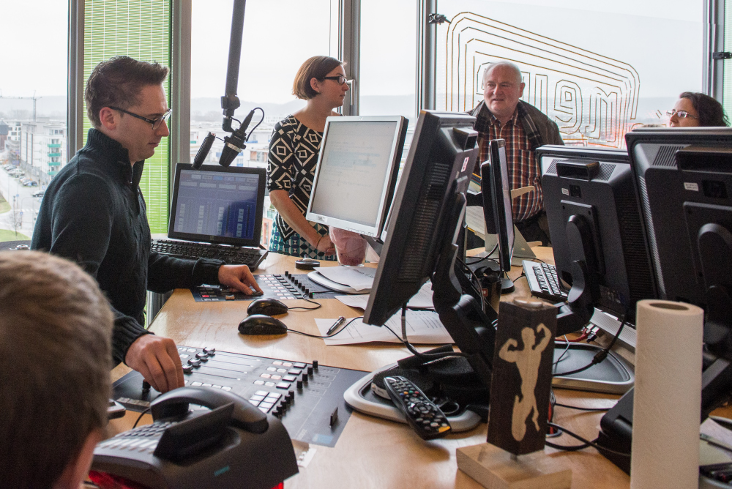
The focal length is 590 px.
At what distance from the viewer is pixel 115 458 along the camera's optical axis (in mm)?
682

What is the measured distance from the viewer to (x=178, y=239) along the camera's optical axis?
2.47m

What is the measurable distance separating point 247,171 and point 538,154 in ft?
4.21

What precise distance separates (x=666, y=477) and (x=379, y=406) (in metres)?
0.45

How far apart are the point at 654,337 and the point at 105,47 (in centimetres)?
290

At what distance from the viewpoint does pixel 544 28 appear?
3848mm

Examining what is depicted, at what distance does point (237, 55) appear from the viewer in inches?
86.4

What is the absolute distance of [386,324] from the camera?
1.49m

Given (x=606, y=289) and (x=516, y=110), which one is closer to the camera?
(x=606, y=289)

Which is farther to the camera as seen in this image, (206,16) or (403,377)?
(206,16)

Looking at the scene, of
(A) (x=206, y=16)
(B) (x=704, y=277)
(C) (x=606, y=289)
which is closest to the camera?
(B) (x=704, y=277)

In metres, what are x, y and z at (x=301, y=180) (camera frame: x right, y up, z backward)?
(-0.30, 0.29, -2.67)

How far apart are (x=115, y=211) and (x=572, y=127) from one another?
3221mm

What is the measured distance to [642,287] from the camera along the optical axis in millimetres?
1179

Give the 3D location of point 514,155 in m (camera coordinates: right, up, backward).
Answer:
(0.90, 0.53, -3.52)

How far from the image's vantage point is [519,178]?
3.49 metres

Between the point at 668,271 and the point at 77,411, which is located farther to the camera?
the point at 668,271

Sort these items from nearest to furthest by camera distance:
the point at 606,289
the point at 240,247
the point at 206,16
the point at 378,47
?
the point at 606,289 → the point at 240,247 → the point at 206,16 → the point at 378,47

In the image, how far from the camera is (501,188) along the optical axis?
156cm

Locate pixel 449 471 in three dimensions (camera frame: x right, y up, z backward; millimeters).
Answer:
(120, -323, -836)

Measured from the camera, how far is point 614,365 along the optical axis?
125 cm

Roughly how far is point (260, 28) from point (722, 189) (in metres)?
3.10

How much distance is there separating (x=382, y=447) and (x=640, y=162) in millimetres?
655
